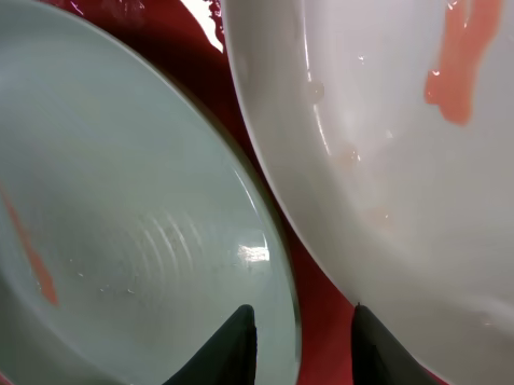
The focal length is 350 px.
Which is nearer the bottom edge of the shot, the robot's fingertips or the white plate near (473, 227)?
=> The robot's fingertips.
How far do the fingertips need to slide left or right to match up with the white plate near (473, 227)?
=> 4.3 centimeters to the right.
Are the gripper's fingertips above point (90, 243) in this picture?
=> No.
